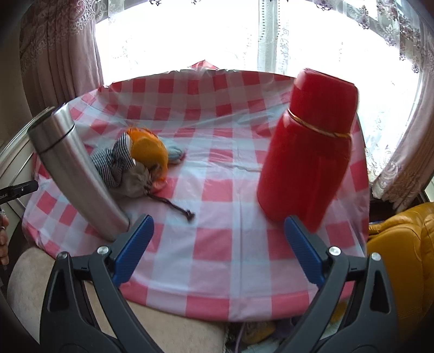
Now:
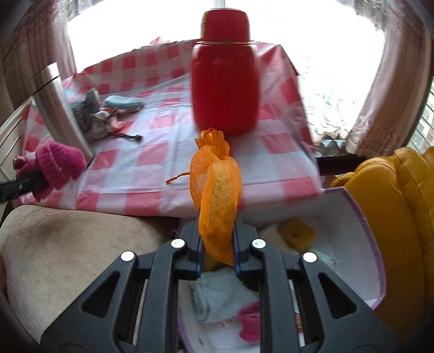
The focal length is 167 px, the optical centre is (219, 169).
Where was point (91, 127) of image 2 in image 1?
[122, 184]
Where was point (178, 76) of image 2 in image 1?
[224, 114]
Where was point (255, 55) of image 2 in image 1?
[351, 146]
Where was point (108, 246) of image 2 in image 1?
out of view
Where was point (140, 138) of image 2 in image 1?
[192, 215]
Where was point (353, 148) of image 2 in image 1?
[380, 193]
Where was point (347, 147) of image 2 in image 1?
[374, 191]
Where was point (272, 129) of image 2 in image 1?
[335, 216]
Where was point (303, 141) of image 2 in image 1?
[361, 232]
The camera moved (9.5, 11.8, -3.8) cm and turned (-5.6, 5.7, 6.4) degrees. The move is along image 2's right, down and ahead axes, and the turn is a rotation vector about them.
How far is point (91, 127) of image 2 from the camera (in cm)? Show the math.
Match in image 1: (122, 184)
Lens distortion: too large to triangulate
Depth by eye ≈ 29.1 cm
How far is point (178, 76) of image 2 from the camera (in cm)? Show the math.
Match in image 1: (224, 114)
Lens distortion: too large to triangulate
Depth by eye ≈ 55.1 cm
